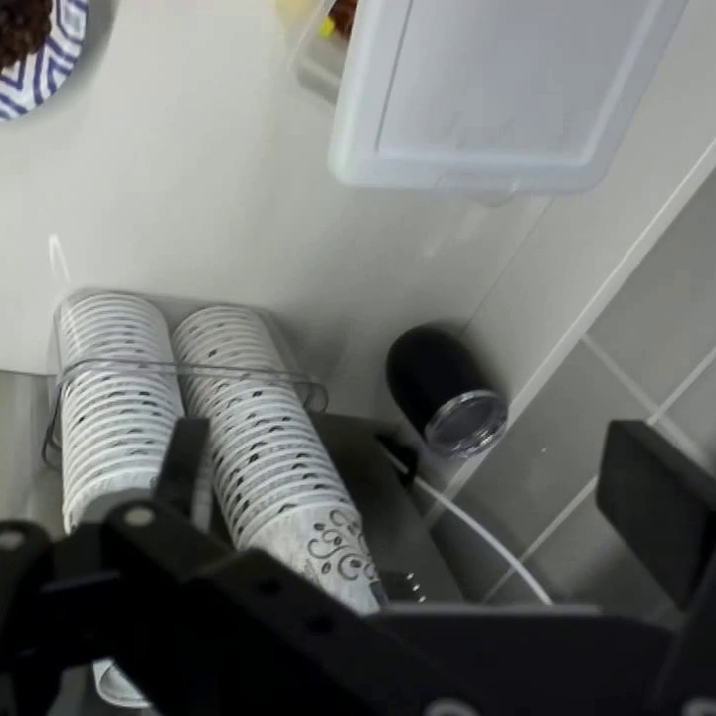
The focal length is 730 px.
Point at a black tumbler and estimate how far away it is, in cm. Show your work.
Location: (447, 401)
Opposite edges: (402, 335), (485, 450)
Size in pixels = sqrt((485 - 402)^2 + (450 - 335)^2) = 142 px
True size: about 13.1 cm
Distance = focal length * true size / size in pixels = 730 * 13.1 / 142 = 67.3 cm
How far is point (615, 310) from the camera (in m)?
0.591
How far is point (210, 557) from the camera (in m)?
0.100
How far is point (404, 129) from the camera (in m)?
0.412
